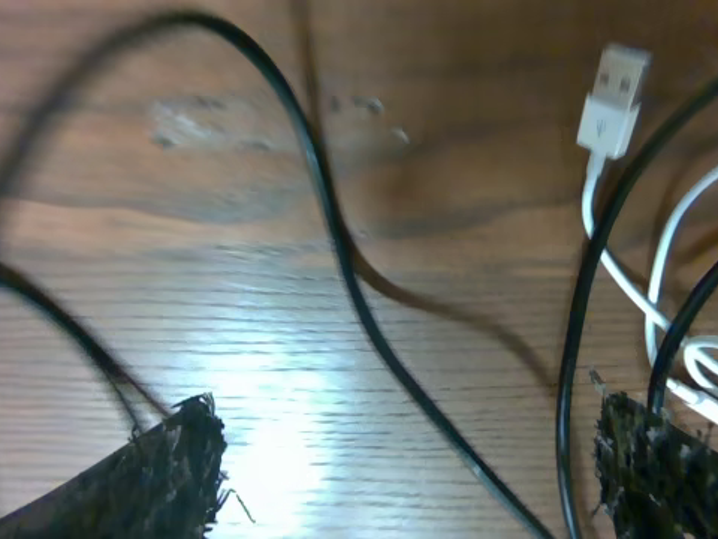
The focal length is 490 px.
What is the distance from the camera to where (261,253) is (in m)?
0.167

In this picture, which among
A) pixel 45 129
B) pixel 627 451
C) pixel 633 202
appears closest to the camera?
pixel 627 451

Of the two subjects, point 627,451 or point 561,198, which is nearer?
point 627,451

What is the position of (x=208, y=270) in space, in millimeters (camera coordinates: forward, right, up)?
(170, -51, 0)

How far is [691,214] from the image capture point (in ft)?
0.477

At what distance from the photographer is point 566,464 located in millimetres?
163

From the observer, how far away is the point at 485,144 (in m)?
0.150

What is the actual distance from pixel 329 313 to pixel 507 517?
10.2cm

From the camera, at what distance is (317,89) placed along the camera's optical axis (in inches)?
6.01

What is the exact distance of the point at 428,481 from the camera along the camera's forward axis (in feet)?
0.582

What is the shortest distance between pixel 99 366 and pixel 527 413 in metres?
0.155

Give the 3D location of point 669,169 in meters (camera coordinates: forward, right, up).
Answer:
(0.143, 0.097, 0.031)

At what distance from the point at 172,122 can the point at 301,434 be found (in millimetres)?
116

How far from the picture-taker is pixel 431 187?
0.155 m

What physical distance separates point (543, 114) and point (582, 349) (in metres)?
0.079

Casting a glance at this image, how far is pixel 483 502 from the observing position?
17.7cm

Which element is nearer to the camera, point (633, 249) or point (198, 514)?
point (198, 514)
